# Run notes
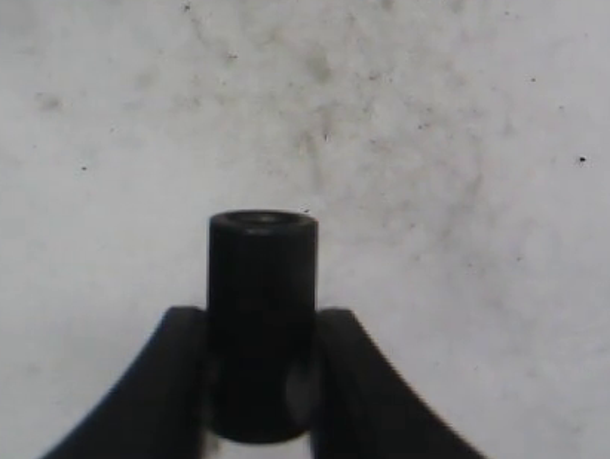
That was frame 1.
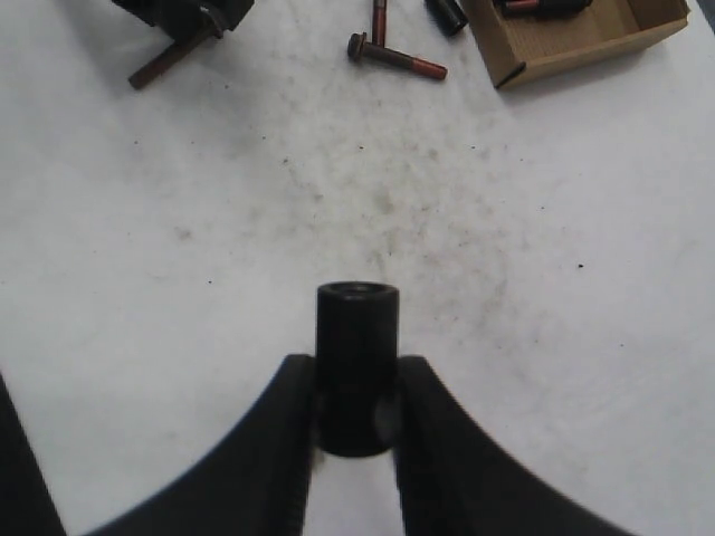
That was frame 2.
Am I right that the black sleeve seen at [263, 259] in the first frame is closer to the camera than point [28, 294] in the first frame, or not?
Yes
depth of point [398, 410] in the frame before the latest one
That's 8.9 centimeters.
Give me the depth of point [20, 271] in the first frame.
I'd say 32.7 centimeters.
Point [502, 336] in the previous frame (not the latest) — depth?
The camera is 38.8 centimeters from point [502, 336] in the previous frame (not the latest).
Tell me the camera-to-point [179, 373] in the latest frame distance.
About 33.2 centimeters.
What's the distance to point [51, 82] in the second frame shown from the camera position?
Around 34.5 centimeters.
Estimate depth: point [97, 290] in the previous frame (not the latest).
I'd say 33.6 centimeters.
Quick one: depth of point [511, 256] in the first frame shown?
39.2 centimeters, roughly.
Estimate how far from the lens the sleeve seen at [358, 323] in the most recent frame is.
11.0 centimeters from the camera.
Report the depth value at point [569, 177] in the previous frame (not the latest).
40.3 centimeters from the camera.
